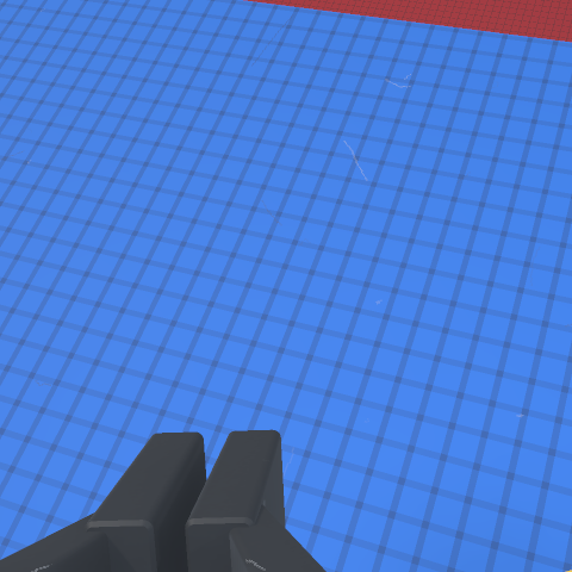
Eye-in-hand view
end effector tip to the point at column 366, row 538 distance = 68 millimeters.
